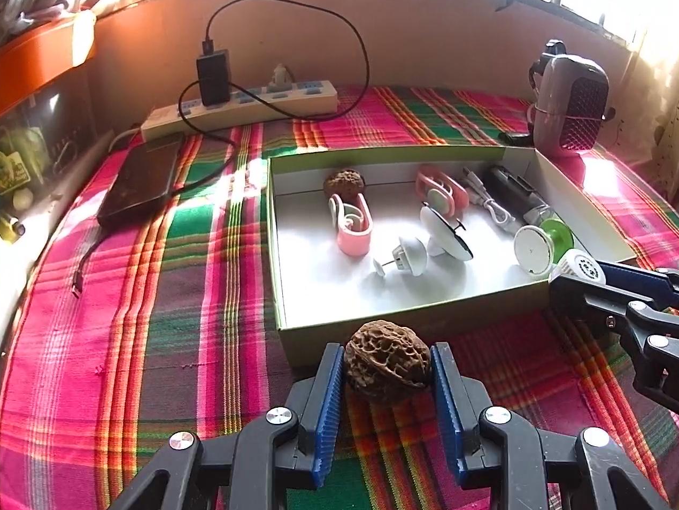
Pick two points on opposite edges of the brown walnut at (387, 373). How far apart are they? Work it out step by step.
True size: about 2.8 cm
Edge pixels: (387, 321), (387, 403)
Size in the image = 403 - 321 = 82 px
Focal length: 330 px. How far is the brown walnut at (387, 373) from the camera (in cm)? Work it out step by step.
Distance = focal length * true size / size in the image = 330 * 2.8 / 82 = 11.3 cm
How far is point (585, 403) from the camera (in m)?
0.15
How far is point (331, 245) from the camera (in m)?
0.21
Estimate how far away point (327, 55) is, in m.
0.42
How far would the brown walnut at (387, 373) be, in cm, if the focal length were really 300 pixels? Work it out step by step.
Distance = focal length * true size / size in the image = 300 * 2.8 / 82 = 10.2 cm
